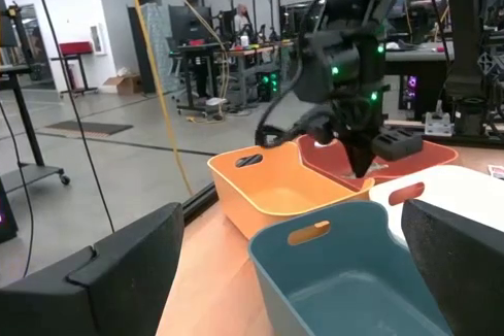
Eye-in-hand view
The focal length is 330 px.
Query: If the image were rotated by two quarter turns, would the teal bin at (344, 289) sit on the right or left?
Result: Left
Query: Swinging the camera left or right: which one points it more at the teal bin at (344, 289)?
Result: Right
